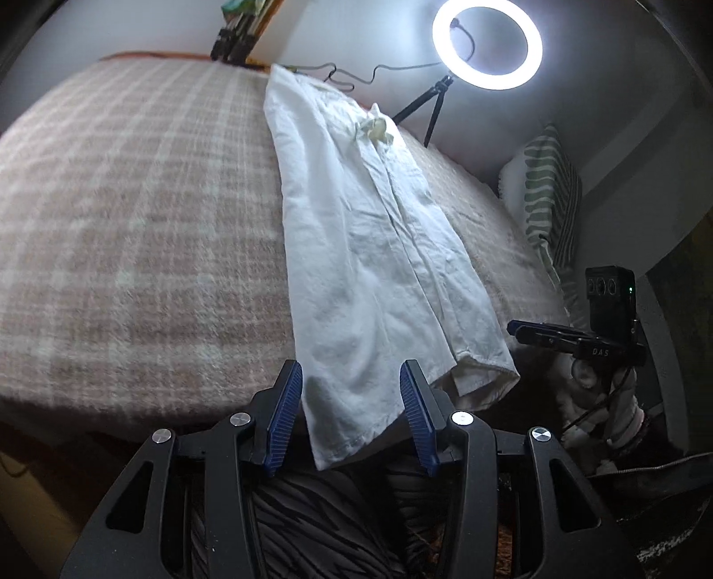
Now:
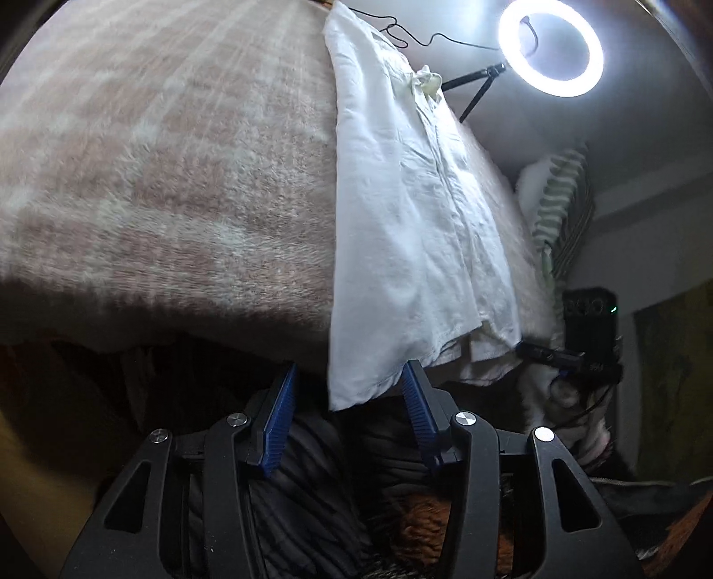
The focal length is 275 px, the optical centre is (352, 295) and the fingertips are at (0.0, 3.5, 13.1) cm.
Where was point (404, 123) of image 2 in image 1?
[353, 185]
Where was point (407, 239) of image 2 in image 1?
[356, 315]
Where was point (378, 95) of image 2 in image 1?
[321, 167]
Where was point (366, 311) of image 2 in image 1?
[327, 389]
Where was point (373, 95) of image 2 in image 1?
[316, 168]
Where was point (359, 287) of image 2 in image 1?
[316, 370]
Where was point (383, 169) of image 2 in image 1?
[328, 253]
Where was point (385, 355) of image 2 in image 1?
[350, 422]
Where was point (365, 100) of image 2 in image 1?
[307, 178]
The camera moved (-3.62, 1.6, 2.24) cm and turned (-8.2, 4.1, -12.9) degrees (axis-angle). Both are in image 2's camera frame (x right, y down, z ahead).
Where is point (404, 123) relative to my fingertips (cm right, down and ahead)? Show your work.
Same point in image 1: (353, 185)
Lens distortion: too large to triangulate
Depth by eye ≈ 20.2 cm
Right of the camera ≈ 4.6 cm
Down from the camera ≈ -15.0 cm
Offset = (right, down, depth) - fingertips = (4.6, -15.0, 20.2) - (0.0, 3.5, 13.1) = (4.6, -18.5, 7.1) cm
Is that point where the fingertips would close? no
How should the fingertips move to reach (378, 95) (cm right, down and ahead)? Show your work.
Same point in image 1: (321, 167)
Lens distortion: too large to triangulate
Depth by eye ≈ 18.8 cm
Right of the camera ≈ 2.2 cm
Down from the camera ≈ -17.0 cm
Offset = (right, down, depth) - fingertips = (2.2, -17.0, 18.8) - (0.0, 3.5, 13.1) = (2.2, -20.5, 5.7) cm
Is that point where the fingertips would close? no
